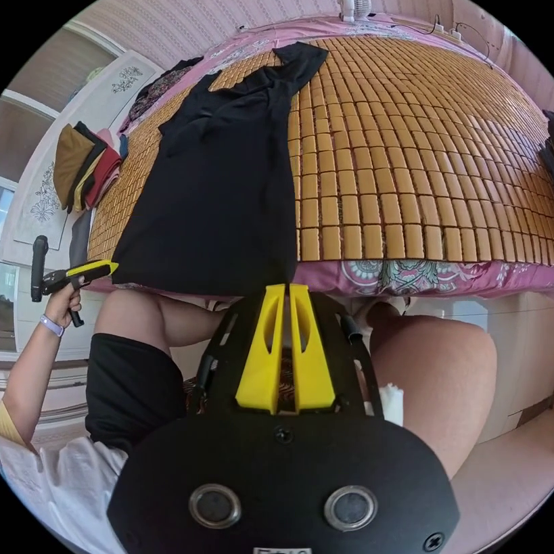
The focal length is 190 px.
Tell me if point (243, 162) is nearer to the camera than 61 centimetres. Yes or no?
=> Yes.
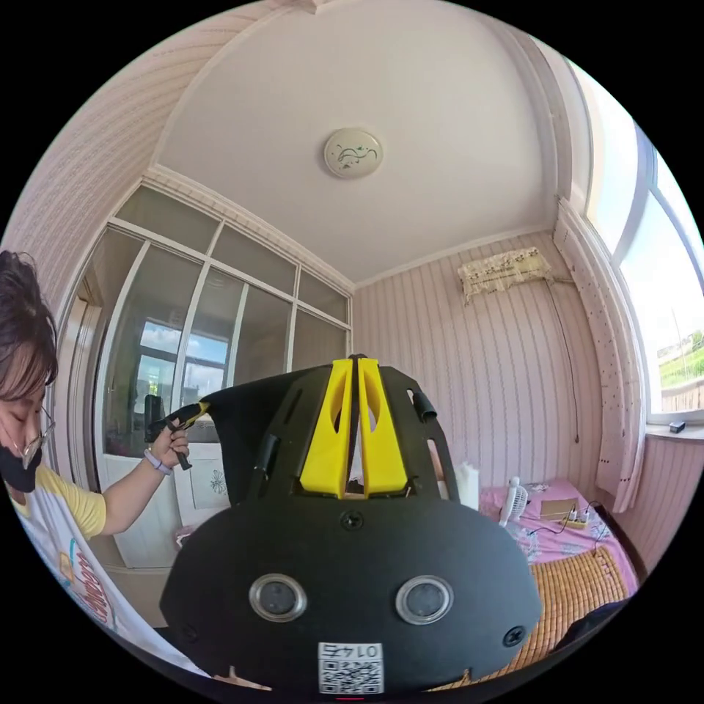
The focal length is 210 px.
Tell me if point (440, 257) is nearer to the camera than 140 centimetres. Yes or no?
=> No.
